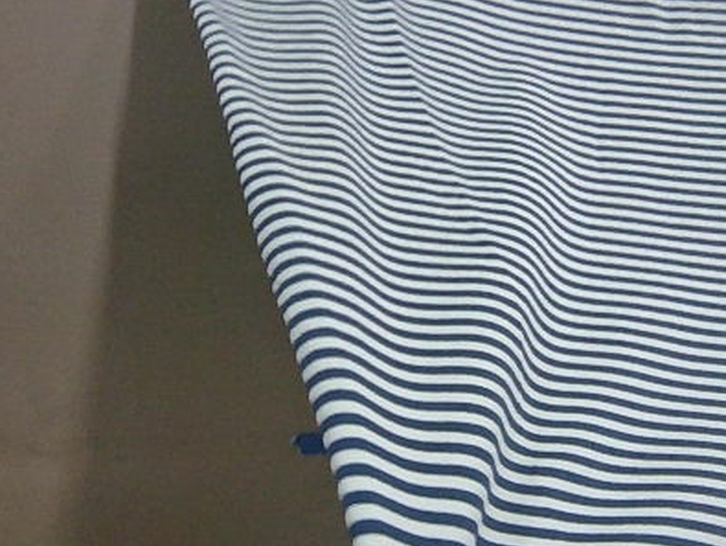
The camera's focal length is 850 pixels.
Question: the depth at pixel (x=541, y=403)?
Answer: About 294 millimetres.

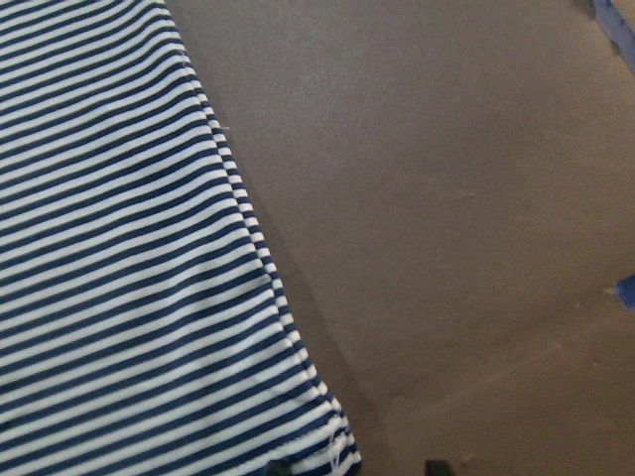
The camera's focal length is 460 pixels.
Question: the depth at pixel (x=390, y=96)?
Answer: About 184 millimetres.

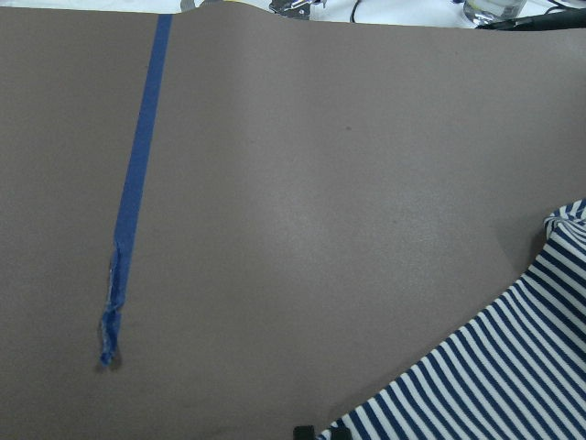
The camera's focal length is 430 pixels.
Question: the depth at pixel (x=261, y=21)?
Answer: About 316 millimetres.

